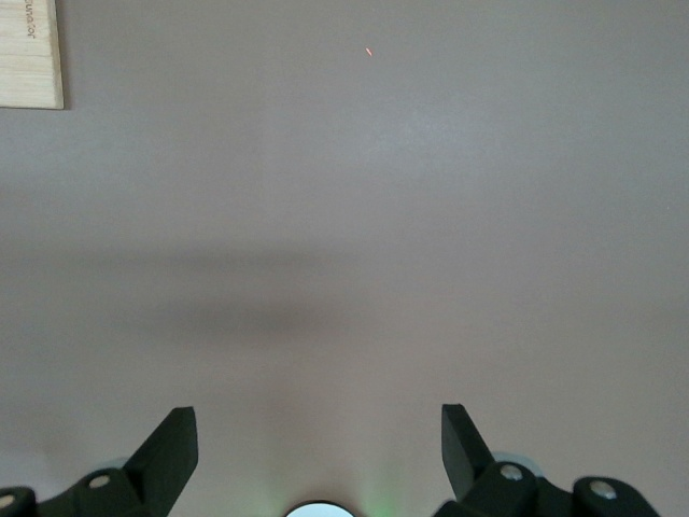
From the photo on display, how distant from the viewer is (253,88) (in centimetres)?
56.1

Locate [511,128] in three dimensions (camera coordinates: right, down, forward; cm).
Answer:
(22.6, -18.1, 57.0)

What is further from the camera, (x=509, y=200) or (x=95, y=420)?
(x=95, y=420)

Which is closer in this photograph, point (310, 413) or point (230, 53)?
point (230, 53)

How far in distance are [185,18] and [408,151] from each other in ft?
1.126

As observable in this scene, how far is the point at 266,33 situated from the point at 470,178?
1.108 feet

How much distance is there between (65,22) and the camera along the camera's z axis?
1.787 feet

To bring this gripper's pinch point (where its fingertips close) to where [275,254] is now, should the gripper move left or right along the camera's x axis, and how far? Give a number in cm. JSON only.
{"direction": "left", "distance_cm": 9.4}

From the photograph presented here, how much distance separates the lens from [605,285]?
61.2 centimetres

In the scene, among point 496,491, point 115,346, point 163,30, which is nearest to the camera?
point 496,491

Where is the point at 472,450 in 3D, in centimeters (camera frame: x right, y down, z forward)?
(3.5, 5.3, 11.6)

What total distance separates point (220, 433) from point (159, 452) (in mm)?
599

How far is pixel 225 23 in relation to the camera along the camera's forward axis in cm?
54.5

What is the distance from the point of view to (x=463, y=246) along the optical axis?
23.67 inches

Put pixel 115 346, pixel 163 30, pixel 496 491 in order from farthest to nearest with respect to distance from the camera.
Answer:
pixel 115 346 > pixel 163 30 > pixel 496 491

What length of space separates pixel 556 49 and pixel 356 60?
0.873 feet

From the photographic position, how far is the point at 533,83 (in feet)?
1.834

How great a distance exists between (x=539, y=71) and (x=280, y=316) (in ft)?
1.629

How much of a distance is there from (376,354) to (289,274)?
180mm

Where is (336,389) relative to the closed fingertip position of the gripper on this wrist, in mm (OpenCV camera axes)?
(-6, 140, 480)

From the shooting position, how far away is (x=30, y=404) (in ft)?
2.126

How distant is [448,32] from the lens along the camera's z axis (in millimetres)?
547

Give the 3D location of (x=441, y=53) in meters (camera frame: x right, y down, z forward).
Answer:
(0.126, -0.276, 0.552)

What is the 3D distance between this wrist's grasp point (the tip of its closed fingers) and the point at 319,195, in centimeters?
45.1

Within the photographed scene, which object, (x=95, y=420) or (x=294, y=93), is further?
(x=95, y=420)

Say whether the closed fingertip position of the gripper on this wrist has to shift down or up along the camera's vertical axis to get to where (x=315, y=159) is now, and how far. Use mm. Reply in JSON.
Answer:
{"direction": "up", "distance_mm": 199}

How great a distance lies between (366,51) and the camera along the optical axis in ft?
1.809
